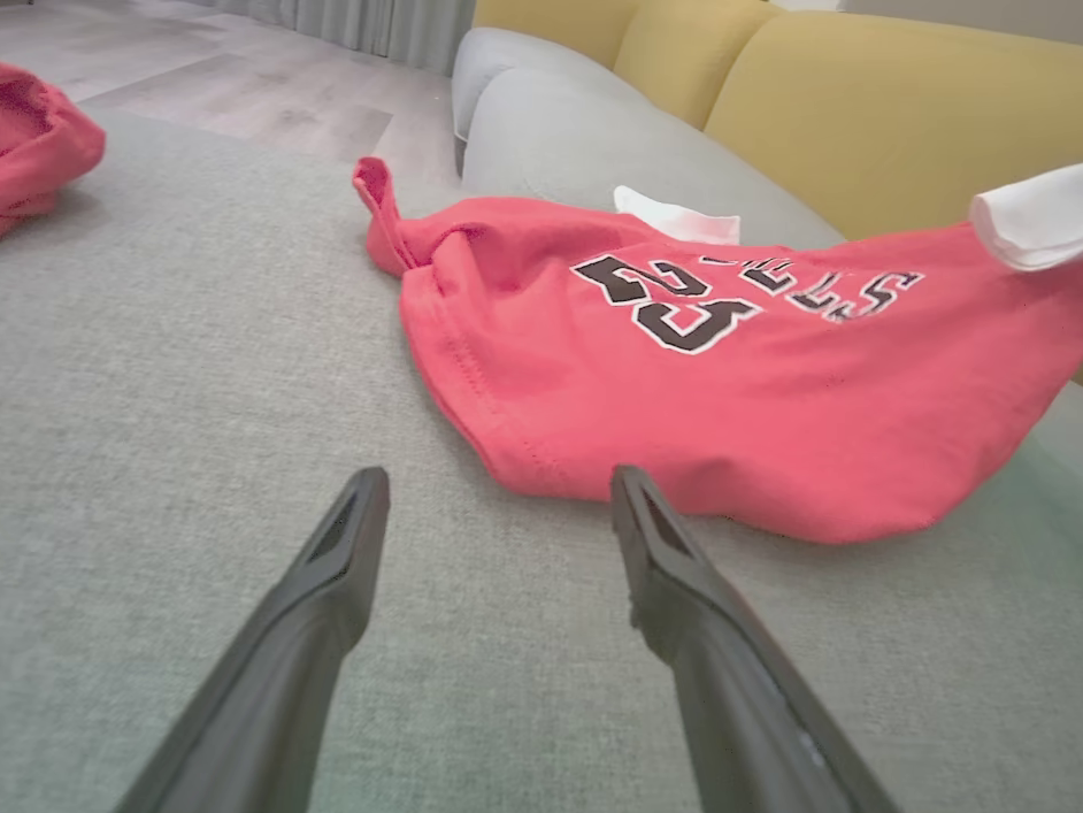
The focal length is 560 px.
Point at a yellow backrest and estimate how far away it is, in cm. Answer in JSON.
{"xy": [891, 113], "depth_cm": 87.1}
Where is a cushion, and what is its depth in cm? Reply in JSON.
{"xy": [565, 145], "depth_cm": 74.7}
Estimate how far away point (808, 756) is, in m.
0.06
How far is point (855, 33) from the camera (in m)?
1.02
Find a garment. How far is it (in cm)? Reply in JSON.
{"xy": [820, 383], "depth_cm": 22.8}
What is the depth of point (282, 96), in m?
1.89
